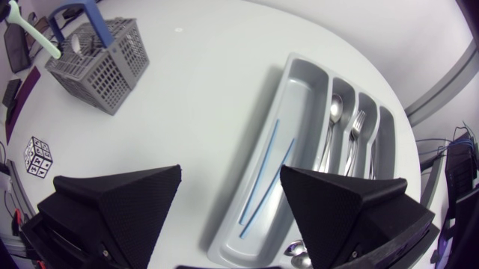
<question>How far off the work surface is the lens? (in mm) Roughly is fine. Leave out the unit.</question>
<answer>249</answer>
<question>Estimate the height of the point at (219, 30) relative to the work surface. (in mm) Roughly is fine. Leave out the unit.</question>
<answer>0</answer>
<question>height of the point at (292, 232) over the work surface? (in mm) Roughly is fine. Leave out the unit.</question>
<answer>41</answer>
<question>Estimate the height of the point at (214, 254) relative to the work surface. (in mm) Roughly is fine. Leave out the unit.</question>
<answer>33</answer>
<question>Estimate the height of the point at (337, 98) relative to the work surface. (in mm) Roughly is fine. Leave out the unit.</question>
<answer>28</answer>
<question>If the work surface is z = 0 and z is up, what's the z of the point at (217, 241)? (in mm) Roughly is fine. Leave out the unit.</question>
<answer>36</answer>
